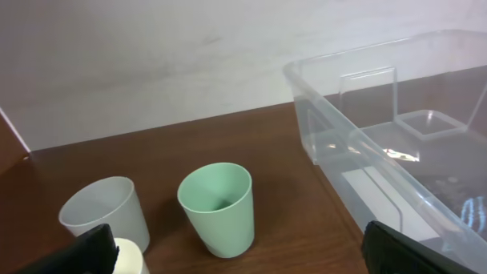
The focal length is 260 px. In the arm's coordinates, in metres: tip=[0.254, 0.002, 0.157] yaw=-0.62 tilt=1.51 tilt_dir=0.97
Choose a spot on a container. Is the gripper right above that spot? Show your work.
Container: pixel (396, 97)
Going straight down, the gripper lands: below the image
Gap right in the image ≈ 0.244 m
Gap up in the image ≈ 0.355 m
Image right, in the arm's axes = (cos(yaw), sin(yaw)) = (cos(-0.62), sin(-0.62)) = (0.814, -0.581)
Image up, in the arm's axes = (-sin(yaw), cos(yaw)) = (0.581, 0.814)
Move = gap right × image right + gap up × image up = 0.244 × (0.814, -0.581) + 0.355 × (0.581, 0.814) = (0.405, 0.147) m
Goal = tip + move = (0.254, 0.002) + (0.405, 0.147) = (0.659, 0.149) m
Length of the move = √(0.405² + 0.147²) = 0.431 m
Lined up (within 0.02 m)? 0.431 ≥ 0.02, so no
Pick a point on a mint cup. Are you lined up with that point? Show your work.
Mint cup: pixel (215, 188)
Going straight down, the gripper lands: below the image
Gap right in the image ≈ -0.053 m
Gap up in the image ≈ 0.175 m
Image right, in the arm's axes = (cos(yaw), sin(yaw)) = (cos(-0.62), sin(-0.62)) = (0.814, -0.581)
Image up, in the arm's axes = (-sin(yaw), cos(yaw)) = (0.581, 0.814)
Move = gap right × image right + gap up × image up = -0.053 × (0.814, -0.581) + 0.175 × (0.581, 0.814) = (0.059, 0.173) m
Goal = tip + move = (0.254, 0.002) + (0.059, 0.173) = (0.313, 0.175) m
Length of the move = √(0.059² + 0.173²) = 0.183 m
Lined up (within 0.02 m)? 0.183 ≥ 0.02, so no
